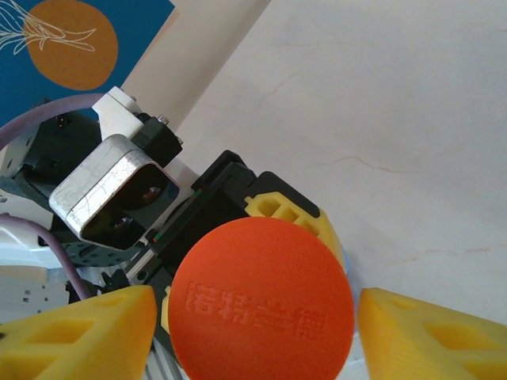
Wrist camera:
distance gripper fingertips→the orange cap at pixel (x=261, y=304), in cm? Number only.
1.4
